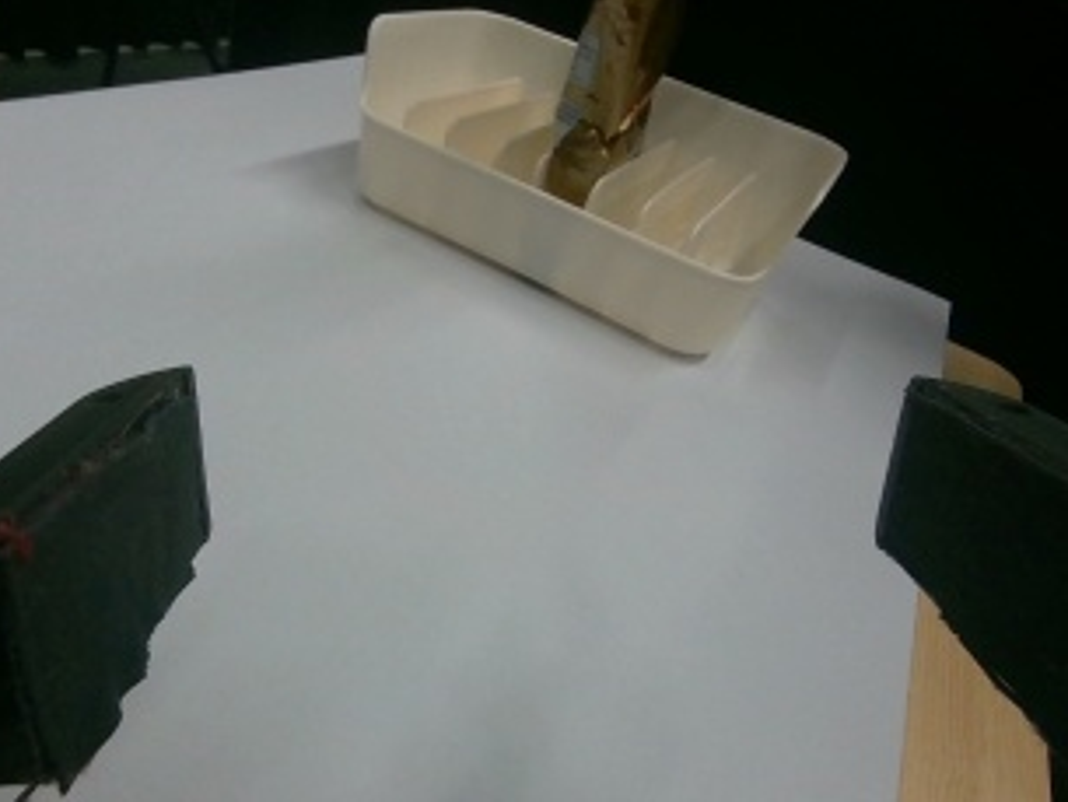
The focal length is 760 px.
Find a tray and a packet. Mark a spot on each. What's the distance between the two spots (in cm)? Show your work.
Tray: at (607, 267), depth ~ 35.5 cm
Packet: at (618, 68), depth ~ 34.3 cm
Gap across the image ~ 8.9 cm
Depth gap = 35.5 - 34.3 = 1.2 cm
Straight-line distance = sqrt(gap across the image**2 + depth gap**2) = sqrt(8.9**2 + 1.2**2) = 9.0 cm
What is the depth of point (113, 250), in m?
0.323
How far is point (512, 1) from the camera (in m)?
1.122
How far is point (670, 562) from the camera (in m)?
0.255
